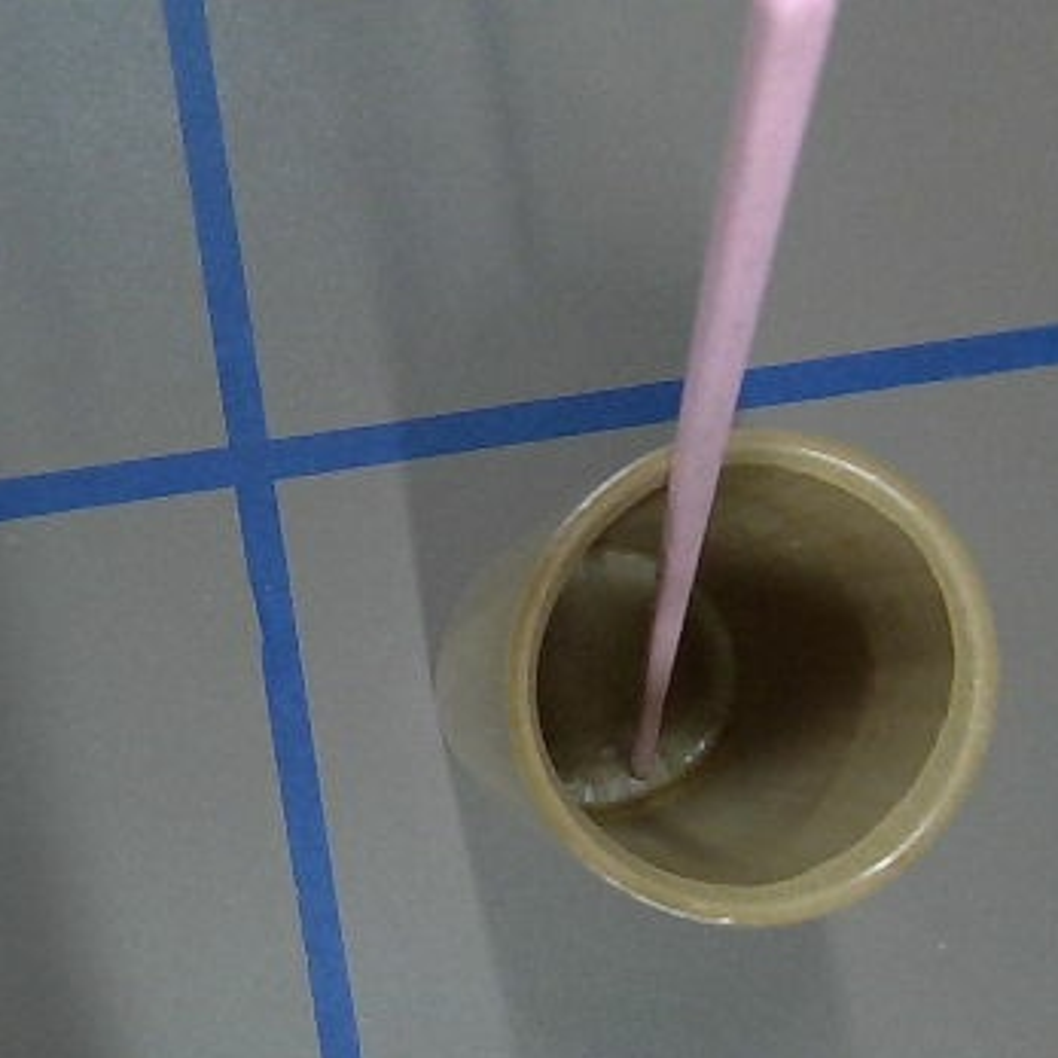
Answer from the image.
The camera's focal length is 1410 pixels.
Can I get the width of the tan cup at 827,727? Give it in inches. 3.1
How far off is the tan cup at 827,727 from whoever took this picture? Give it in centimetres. 28.7
